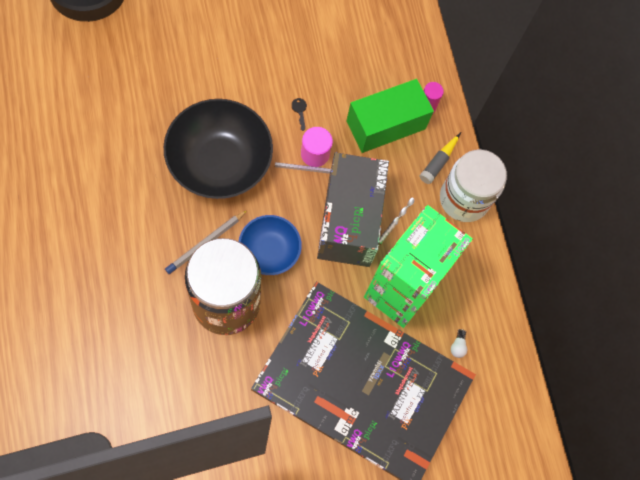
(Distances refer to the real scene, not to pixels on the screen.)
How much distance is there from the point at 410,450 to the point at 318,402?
0.12 m

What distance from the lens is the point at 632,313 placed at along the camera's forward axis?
151.6cm

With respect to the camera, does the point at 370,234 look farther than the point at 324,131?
No

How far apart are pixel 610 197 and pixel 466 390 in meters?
0.63

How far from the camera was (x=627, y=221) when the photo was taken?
1.48 m

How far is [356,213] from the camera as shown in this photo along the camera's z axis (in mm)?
1050

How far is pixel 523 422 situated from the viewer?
1.06 meters

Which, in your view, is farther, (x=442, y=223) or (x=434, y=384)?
(x=434, y=384)

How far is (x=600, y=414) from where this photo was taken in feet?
5.65

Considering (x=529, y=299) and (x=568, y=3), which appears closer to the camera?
(x=568, y=3)

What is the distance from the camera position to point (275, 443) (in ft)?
3.39

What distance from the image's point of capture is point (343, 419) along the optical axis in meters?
1.03

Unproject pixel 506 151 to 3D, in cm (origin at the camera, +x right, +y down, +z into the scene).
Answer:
(43.4, -20.6, 198.3)

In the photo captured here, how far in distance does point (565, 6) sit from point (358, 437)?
948 mm

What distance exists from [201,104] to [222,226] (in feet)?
0.54

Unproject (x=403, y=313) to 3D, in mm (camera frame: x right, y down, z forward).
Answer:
(102, 90, 1040)

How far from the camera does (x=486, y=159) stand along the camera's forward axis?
1.07m
